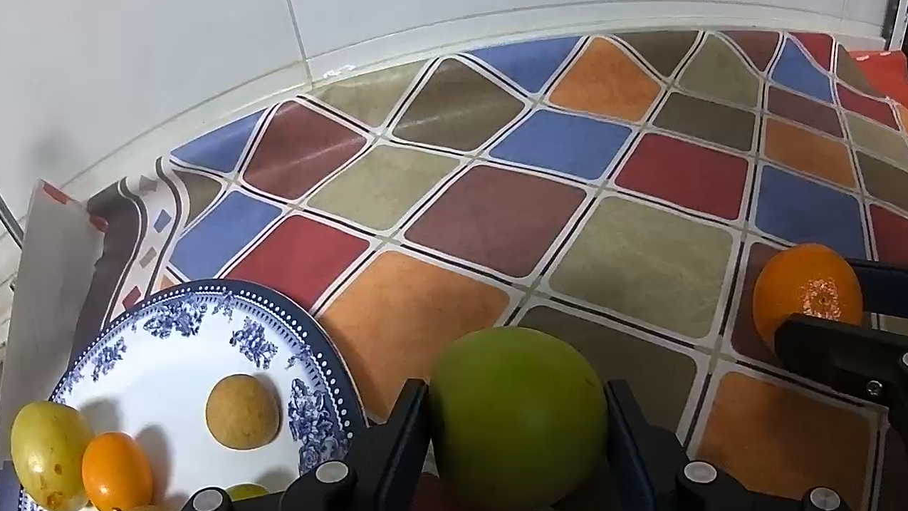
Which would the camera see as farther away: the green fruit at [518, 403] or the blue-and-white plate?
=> The blue-and-white plate
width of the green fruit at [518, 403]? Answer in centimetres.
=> 4.2 cm
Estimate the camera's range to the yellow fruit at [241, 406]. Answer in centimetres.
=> 12.1 cm
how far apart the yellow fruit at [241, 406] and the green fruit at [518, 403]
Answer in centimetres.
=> 9.7 cm
